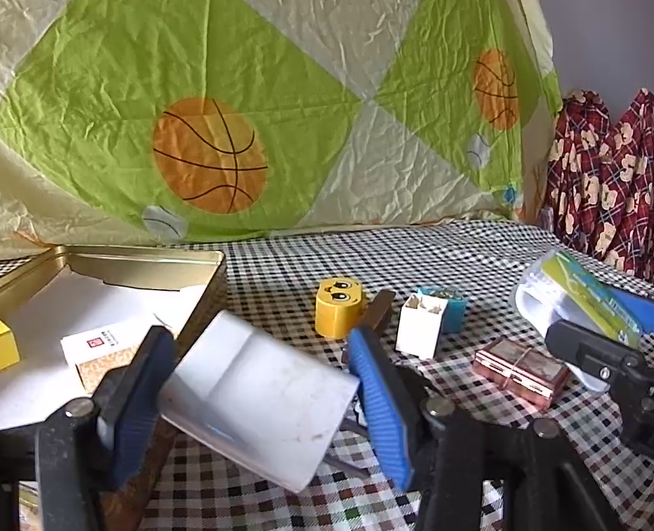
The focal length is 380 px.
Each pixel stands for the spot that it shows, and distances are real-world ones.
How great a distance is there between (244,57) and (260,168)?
6.07 inches

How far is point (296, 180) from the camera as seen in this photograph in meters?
0.52

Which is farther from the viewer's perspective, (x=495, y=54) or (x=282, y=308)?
(x=495, y=54)

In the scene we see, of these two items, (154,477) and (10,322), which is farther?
(10,322)

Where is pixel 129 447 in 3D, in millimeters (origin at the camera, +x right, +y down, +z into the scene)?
(-42, 42, 69)

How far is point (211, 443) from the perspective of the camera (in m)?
0.09

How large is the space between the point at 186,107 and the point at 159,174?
95 millimetres

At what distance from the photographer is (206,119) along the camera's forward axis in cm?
44.2

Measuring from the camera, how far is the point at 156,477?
0.514ft

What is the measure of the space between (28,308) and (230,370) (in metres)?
0.30

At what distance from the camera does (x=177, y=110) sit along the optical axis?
1.385ft

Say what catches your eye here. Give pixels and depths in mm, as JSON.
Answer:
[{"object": "small carton", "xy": [104, 350], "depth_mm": 209}, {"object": "white block", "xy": [265, 396], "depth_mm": 94}, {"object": "pink case", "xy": [523, 368], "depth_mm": 241}, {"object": "yellow cylinder", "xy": [338, 307], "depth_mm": 303}, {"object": "white box", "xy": [421, 325], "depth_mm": 276}, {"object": "checked desk", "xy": [396, 247], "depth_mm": 538}]

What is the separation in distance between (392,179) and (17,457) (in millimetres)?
591

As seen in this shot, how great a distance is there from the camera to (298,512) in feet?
0.49

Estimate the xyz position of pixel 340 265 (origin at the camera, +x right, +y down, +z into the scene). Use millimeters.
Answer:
(17, 1, 471)

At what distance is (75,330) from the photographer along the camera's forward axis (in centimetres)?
26.2

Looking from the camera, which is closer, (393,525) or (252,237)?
(393,525)

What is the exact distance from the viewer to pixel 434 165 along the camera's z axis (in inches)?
24.17
